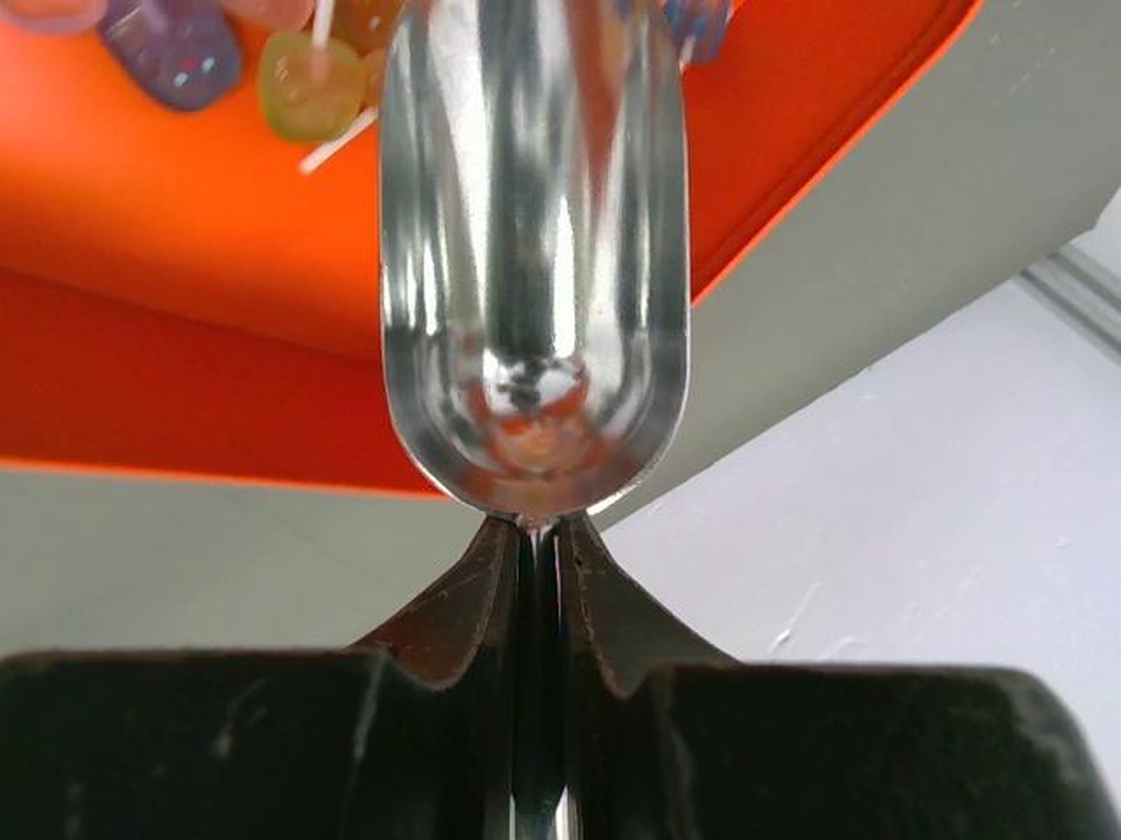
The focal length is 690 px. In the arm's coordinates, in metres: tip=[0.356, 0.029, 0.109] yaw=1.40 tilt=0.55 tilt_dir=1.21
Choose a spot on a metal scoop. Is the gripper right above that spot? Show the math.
Metal scoop: at (528, 230)
Going straight down, the gripper lands at: (377, 265)
Error right in the image ≈ 0.015 m
Error up in the image ≈ 0.051 m
Image right, in the arm's axes = (cos(yaw), sin(yaw)) = (cos(1.40), sin(1.40)) = (0.170, 0.985)
Image up, in the arm's axes = (-sin(yaw), cos(yaw)) = (-0.985, 0.170)
Move = error right · image right + error up · image up = 0.015 · (0.170, 0.985) + 0.051 · (-0.985, 0.170) = (-0.048, 0.023) m
New position = tip + move = (0.356, 0.029) + (-0.048, 0.023) = (0.308, 0.052) m
Length of the move = √((-0.048)² + 0.023²) = 0.053 m
Lined up (within 0.02 m)? 0.053 ≥ 0.02, so no
